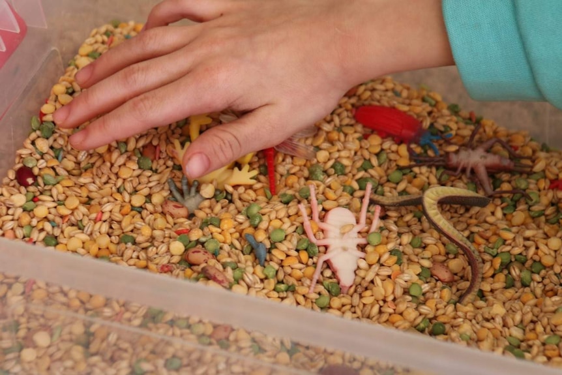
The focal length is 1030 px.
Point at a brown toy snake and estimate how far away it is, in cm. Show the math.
Pixel: (446, 225)
Endpoints: (424, 193), (481, 280)
Apparent size = sqrt((481 - 424)^2 + (280 - 193)^2) = 104 px
Physical size ≈ 4.5 cm
Distance from the camera = focal length * physical size / apparent size = 1030 * 4.5 / 104 = 44.6 cm
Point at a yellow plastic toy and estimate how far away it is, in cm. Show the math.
Pixel: (222, 172)
Endpoints: (188, 132), (251, 184)
Apparent size = sqrt((251 - 188)^2 + (184 - 132)^2) = 82 px
Physical size ≈ 3.7 cm
Distance from the camera = focal length * physical size / apparent size = 1030 * 3.7 / 82 = 46.5 cm
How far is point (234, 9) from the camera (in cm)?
46.1
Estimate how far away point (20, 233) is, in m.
0.435
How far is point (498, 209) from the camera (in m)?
0.466
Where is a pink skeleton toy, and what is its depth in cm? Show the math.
Pixel: (339, 238)
Endpoints: (341, 290), (368, 183)
Apparent size = sqrt((368 - 341)^2 + (290 - 183)^2) = 110 px
Physical size ≈ 4.7 cm
Distance from the camera = focal length * physical size / apparent size = 1030 * 4.7 / 110 = 44.0 cm
